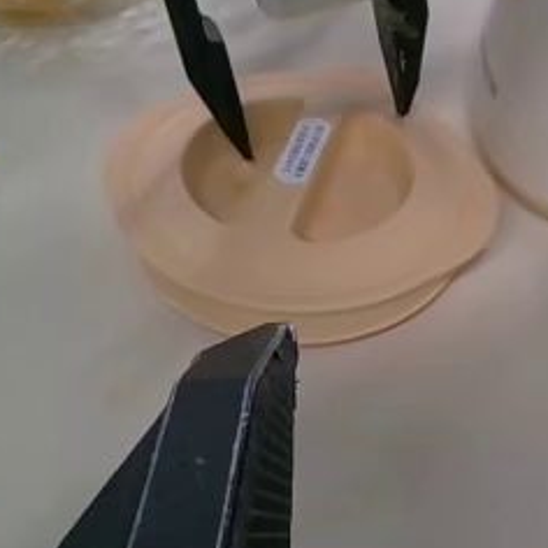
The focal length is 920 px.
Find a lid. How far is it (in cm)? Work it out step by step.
Location: (326, 131)
Opposite edges: (138, 251), (480, 163)
Span in pixels = sqrt((480 - 138)^2 + (251 - 163)^2) = 353 px
Actual span: about 12.7 cm
Distance from the camera = focal length * actual span / span in pixels = 920 * 12.7 / 353 = 33.1 cm
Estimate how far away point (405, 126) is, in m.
0.341
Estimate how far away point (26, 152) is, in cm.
34.5
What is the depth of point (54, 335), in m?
0.295
